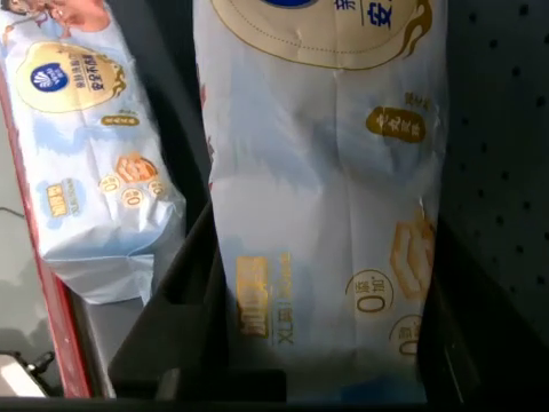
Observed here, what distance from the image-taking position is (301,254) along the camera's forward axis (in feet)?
0.267

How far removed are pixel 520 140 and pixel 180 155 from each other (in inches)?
10.49

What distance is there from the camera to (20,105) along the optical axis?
0.210m

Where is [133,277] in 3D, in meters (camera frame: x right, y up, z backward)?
(-0.089, -0.045, -0.236)

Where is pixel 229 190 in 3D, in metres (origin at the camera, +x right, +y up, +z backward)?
(-0.011, 0.003, -0.087)

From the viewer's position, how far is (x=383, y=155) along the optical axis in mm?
83

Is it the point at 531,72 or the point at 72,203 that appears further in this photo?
the point at 531,72

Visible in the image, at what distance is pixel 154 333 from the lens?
0.074 meters

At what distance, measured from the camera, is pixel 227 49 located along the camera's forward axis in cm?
8.7

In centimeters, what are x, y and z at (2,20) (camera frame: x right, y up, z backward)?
(-16.3, 11.1, -22.7)

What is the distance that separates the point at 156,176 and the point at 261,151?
0.136 meters

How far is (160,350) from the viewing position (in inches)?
2.80

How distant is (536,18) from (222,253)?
0.260 meters

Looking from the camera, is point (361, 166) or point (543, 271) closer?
point (361, 166)

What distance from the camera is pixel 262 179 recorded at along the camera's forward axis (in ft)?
0.279

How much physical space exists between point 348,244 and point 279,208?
0.055 feet

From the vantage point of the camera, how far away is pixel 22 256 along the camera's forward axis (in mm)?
1099

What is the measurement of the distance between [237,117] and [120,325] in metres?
0.232

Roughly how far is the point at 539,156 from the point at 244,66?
24.4 cm

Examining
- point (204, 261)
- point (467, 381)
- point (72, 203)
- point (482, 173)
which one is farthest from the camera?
point (482, 173)

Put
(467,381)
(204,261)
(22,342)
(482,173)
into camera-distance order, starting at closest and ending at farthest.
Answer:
(467,381), (204,261), (482,173), (22,342)

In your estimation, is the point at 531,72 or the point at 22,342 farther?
the point at 22,342

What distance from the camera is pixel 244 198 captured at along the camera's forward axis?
86mm
